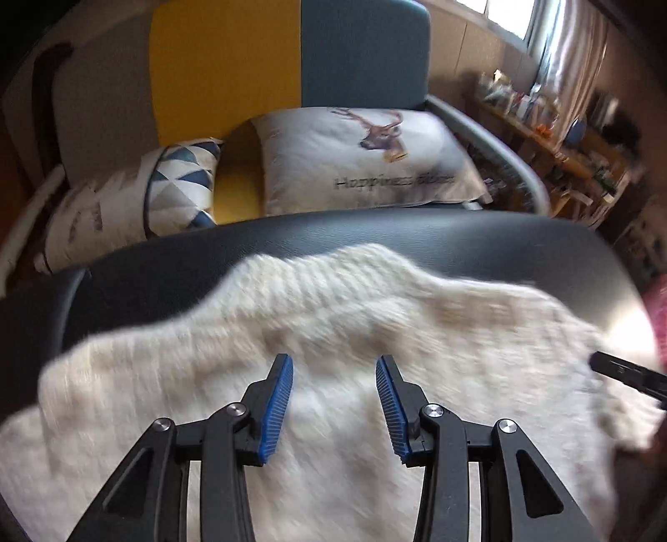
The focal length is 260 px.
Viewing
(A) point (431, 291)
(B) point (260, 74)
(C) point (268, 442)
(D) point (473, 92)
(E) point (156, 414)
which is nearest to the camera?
(C) point (268, 442)

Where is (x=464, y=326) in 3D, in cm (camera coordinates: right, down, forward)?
(8.7, 2.4, 15.2)

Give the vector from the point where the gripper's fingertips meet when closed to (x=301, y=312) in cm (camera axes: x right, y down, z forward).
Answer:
(-1.7, -2.2, 1.3)

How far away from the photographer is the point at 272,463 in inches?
4.02

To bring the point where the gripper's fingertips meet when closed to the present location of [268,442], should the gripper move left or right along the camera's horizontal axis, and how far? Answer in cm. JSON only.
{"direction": "left", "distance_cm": 2.0}

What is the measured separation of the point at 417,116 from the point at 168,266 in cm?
65.9

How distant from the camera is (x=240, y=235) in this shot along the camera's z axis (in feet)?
0.66

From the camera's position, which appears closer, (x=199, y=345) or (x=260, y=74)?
(x=199, y=345)

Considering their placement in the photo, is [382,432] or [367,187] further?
[367,187]

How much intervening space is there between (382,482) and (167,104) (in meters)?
0.78

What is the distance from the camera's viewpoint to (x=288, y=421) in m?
0.12

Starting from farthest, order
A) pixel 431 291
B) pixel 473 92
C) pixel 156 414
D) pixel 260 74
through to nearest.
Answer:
1. pixel 473 92
2. pixel 260 74
3. pixel 431 291
4. pixel 156 414

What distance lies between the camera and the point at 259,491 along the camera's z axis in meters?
0.09

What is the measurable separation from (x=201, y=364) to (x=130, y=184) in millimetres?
499

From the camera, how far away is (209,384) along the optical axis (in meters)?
0.12

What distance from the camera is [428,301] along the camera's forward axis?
15.3 centimetres

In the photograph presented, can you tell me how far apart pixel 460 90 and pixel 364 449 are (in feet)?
4.11

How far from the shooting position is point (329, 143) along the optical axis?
0.45 metres

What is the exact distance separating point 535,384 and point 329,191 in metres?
0.43

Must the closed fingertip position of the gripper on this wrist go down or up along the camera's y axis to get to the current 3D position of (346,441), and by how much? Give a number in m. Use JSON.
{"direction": "down", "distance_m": 0.041}

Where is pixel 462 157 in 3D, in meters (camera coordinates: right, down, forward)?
(0.312, -0.318, 0.502)

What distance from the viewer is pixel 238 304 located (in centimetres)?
14.5

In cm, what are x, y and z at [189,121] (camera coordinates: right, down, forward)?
(-36.1, -42.5, 47.2)

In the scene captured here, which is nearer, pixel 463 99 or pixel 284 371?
pixel 284 371

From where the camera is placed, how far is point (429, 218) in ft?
0.77

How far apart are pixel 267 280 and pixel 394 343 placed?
85 millimetres

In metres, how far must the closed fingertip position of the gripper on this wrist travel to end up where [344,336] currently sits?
0.01
